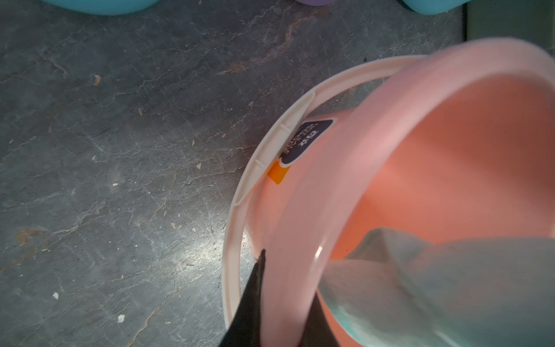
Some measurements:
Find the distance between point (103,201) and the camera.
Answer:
Looks like 18.6 cm.
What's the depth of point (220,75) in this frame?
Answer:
Somewhere near 21.3 cm.
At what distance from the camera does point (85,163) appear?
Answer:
It's about 17.8 cm away.
